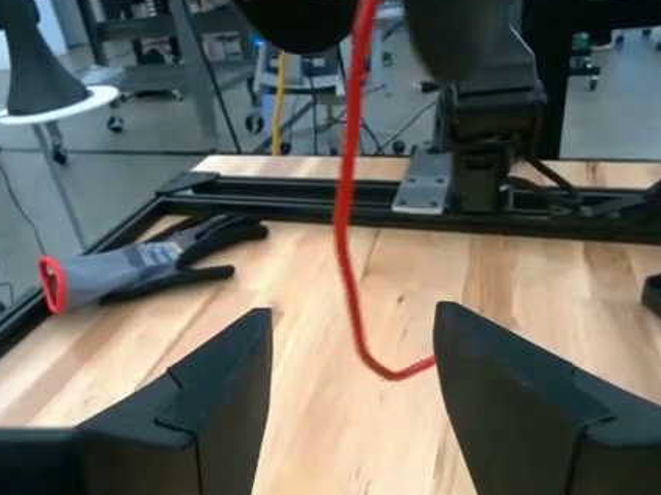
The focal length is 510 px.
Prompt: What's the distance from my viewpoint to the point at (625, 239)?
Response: 0.46 meters.

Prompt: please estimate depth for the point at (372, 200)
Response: 0.57 meters.

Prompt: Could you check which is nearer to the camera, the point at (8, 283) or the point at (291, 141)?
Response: The point at (8, 283).

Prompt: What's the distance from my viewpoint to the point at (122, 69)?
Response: 3.25 meters.

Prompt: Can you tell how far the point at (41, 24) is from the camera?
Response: 1.63 meters.

